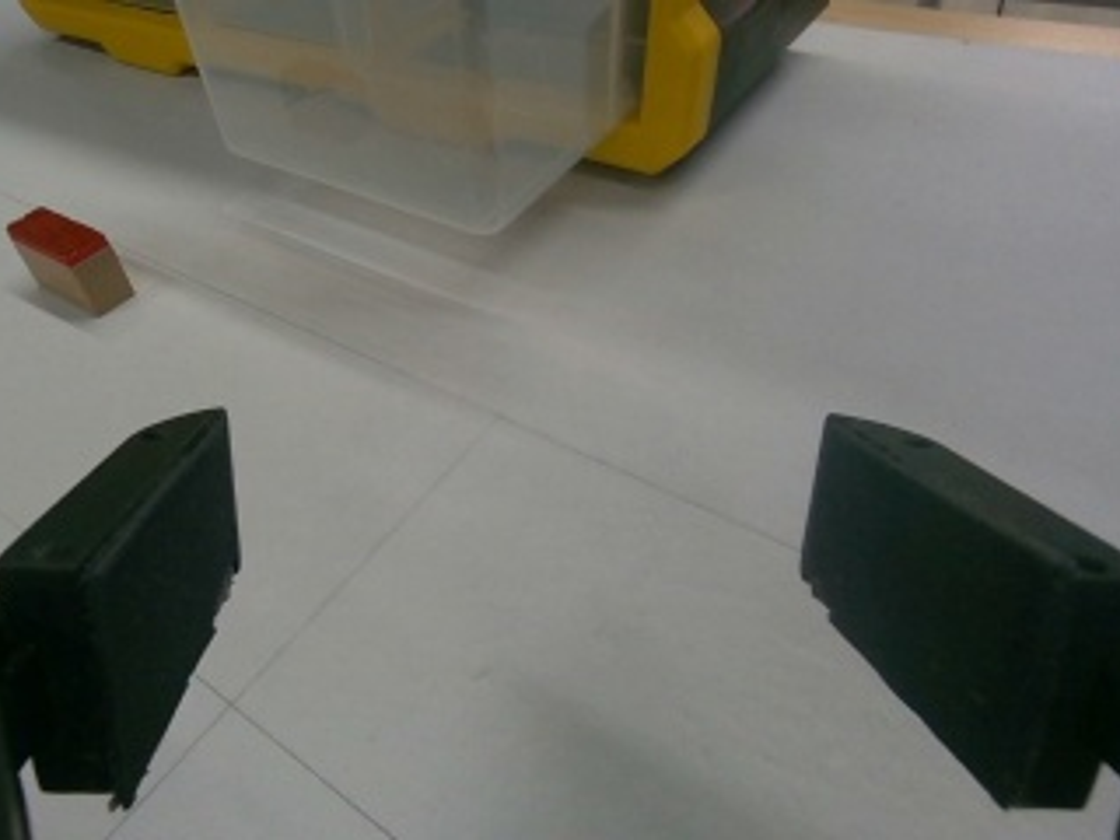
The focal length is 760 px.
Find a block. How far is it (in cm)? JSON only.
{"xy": [68, 253], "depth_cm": 22.8}
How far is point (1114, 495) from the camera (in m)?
0.166
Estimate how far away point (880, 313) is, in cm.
21.2
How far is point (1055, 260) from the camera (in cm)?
22.1
